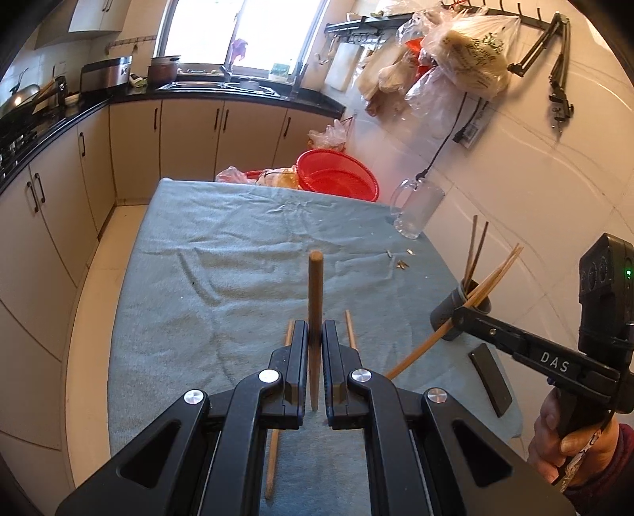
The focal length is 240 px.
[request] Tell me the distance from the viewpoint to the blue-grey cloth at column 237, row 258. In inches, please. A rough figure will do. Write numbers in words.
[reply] fifteen inches
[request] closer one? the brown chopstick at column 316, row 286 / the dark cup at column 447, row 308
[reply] the brown chopstick
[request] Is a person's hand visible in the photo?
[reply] Yes, at the right.
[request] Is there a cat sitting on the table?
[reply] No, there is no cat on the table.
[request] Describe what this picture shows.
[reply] A black gripper holds a wooden stick over a cloth-covered table in a kitchen, with more sticks, a dark cup, a clear mug and a red basin around it.
